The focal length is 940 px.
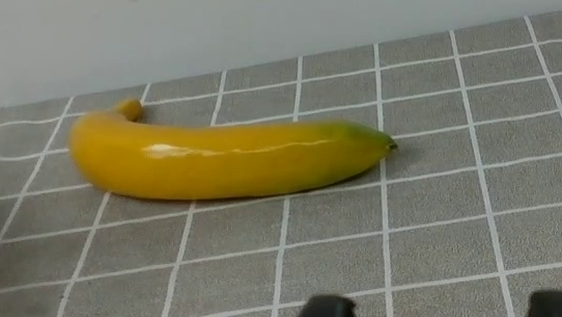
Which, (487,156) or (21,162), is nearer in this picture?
(487,156)

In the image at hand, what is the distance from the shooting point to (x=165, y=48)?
0.610 m

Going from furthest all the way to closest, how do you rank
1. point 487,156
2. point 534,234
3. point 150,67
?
point 150,67
point 487,156
point 534,234

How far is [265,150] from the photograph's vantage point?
45.7 cm

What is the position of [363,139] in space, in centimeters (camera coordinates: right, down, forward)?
(4.0, -0.9, 46.1)

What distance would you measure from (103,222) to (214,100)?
123 mm

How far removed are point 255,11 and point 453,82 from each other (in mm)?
137

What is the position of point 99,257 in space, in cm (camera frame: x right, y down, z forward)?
(-8.5, 4.6, 46.4)

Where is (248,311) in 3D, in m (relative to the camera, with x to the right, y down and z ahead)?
(-0.013, 0.064, 0.403)

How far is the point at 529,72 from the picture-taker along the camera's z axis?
0.525m

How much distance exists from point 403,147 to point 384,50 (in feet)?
0.392

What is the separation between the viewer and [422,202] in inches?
17.38

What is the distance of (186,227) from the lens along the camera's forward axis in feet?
1.538

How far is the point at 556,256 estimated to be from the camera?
38.7 cm

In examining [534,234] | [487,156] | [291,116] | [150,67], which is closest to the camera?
[534,234]

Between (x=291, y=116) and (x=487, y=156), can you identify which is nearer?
(x=487, y=156)

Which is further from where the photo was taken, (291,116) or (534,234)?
(291,116)

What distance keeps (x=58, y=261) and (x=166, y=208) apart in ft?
0.183

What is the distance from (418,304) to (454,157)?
0.358 ft

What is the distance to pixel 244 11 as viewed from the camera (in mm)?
593

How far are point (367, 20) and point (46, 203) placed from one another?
0.221m

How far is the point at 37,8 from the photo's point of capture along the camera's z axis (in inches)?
23.54

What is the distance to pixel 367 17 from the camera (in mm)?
592
